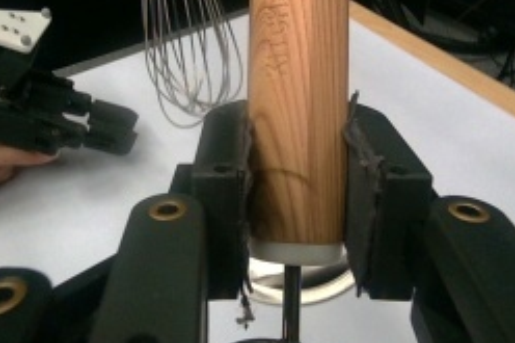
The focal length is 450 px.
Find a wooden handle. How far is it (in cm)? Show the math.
Pixel: (297, 90)
Edge pixels: (250, 66), (346, 68)
Size in the image = √((346 − 250)² + (68 − 66)²) = 96 px
True size ≈ 2.2 cm
Distance from the camera = focal length × true size / size in the image = 450 × 2.2 / 96 = 10.3 cm
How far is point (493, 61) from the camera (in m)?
1.574
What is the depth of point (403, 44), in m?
0.555
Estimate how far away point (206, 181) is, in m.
0.076
